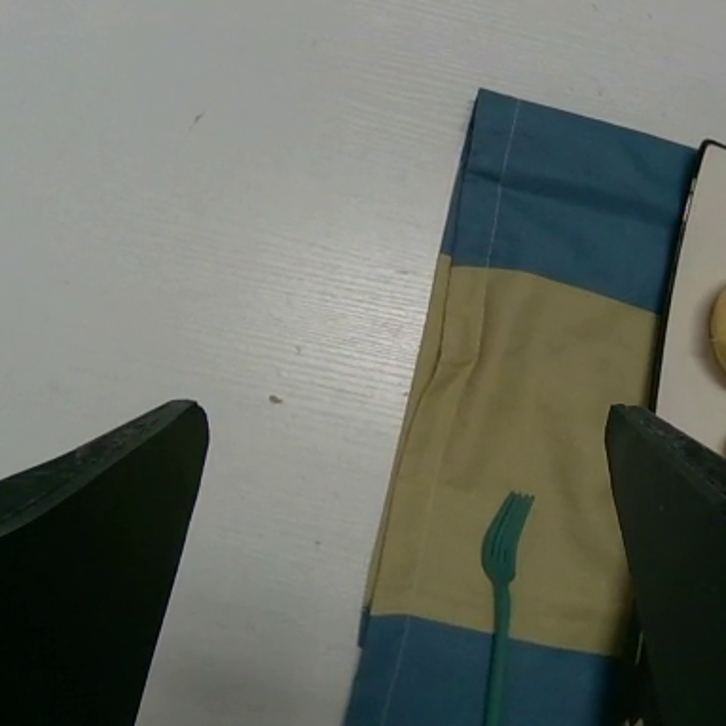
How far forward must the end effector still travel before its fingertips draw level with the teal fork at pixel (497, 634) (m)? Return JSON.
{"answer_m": 0.046}
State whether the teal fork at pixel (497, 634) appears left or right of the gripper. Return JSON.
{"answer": "right"}
